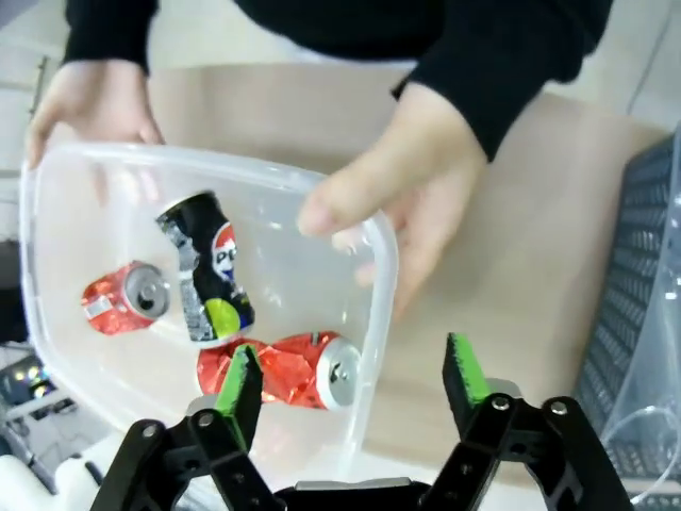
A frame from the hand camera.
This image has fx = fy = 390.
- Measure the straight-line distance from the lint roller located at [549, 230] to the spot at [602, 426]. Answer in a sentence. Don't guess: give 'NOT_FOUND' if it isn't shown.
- NOT_FOUND
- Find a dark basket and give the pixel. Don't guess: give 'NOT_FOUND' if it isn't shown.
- [638, 287]
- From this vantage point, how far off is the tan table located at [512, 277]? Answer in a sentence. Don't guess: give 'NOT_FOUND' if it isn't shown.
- It's 13.0 in away.
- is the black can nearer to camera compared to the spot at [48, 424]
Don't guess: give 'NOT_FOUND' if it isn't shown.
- Yes
